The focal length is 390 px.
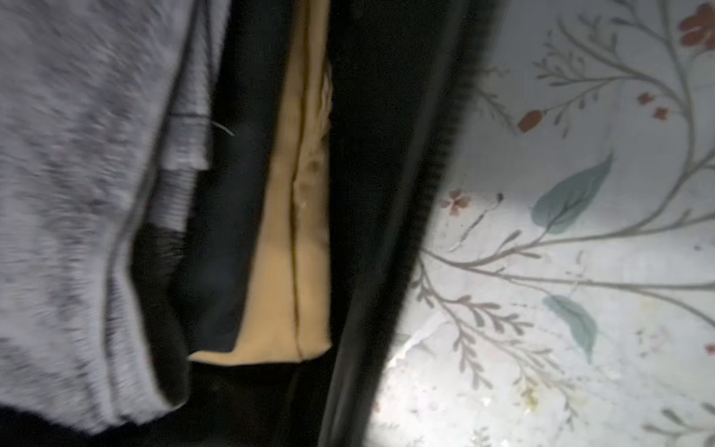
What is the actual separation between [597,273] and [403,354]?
8.2 cm

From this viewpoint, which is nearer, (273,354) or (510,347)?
(273,354)

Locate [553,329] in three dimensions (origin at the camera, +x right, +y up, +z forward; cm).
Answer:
(7.7, -4.1, 17.7)

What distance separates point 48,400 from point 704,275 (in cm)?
24.1

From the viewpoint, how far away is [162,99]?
94 millimetres

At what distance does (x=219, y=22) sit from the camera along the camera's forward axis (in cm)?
9.9

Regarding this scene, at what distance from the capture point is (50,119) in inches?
3.60

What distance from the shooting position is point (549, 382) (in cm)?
18.0

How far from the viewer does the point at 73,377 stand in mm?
116

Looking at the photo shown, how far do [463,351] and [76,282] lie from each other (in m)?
0.161

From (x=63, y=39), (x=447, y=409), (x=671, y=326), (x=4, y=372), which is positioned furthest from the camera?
(x=447, y=409)

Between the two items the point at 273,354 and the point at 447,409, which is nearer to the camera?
the point at 273,354

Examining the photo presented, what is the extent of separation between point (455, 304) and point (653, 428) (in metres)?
0.081

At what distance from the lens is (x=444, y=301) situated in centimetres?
18.6

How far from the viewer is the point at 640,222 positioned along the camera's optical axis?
0.168m

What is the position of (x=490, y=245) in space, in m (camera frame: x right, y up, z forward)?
(0.054, -0.009, 0.180)

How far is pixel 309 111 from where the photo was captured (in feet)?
0.420

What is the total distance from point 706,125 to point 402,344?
129mm

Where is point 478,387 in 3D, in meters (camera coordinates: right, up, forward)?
(0.052, -0.070, 0.186)

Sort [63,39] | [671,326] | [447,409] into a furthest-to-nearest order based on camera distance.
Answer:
[447,409] > [671,326] > [63,39]

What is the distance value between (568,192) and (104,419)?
0.196 m

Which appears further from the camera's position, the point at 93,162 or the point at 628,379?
the point at 628,379

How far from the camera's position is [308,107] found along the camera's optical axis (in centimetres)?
12.8
